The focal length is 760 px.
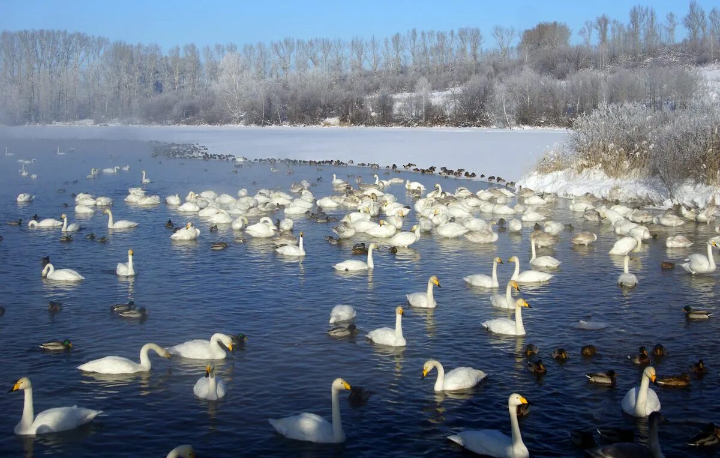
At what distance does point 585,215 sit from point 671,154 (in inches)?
189

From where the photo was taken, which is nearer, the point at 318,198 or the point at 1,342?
the point at 1,342

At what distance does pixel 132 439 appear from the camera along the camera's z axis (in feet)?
28.7

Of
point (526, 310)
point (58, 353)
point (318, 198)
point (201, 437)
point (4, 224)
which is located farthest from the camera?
point (318, 198)

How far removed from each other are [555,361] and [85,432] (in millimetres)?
6478

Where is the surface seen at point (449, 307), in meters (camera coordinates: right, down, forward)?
(1.65, 1.43, 13.91)

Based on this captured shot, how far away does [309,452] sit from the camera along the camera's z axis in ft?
28.0

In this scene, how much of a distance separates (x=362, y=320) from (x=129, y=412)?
4.68 m

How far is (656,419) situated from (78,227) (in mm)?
17754

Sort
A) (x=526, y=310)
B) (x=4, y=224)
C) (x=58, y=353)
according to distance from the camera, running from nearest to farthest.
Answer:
(x=58, y=353) < (x=526, y=310) < (x=4, y=224)

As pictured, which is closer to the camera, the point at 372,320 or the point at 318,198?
the point at 372,320

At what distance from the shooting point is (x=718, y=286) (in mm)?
15164

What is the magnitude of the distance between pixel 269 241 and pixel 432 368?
10.1 m

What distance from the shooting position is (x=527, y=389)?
10133 millimetres

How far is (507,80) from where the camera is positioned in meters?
74.8

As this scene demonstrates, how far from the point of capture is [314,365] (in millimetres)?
11000

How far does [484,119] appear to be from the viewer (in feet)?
231

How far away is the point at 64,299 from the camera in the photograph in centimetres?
1429

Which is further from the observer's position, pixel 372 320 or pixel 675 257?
pixel 675 257

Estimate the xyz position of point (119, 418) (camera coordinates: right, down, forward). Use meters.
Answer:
(-2.95, 2.32, 9.30)

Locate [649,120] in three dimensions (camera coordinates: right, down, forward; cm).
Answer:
(1150, -431, 3011)

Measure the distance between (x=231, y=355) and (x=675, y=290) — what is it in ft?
29.1

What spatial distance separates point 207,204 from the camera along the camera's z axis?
85.4ft
